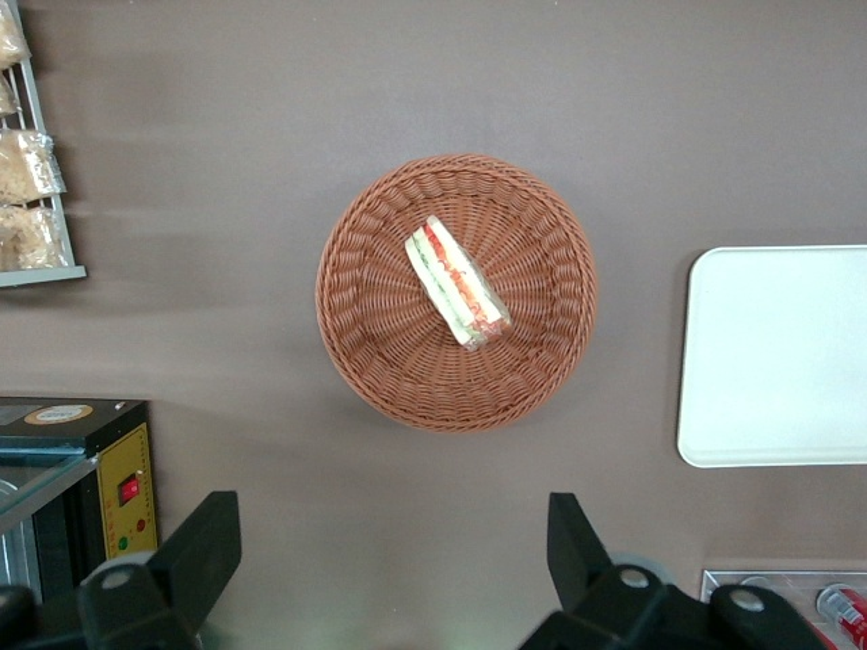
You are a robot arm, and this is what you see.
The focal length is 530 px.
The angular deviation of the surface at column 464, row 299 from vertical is 53°.
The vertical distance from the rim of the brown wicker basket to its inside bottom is 4.7 centimetres.
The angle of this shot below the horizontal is 80°.
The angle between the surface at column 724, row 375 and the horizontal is 0°.
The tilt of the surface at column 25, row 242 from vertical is 85°.
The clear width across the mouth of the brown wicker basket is 27.4 centimetres.
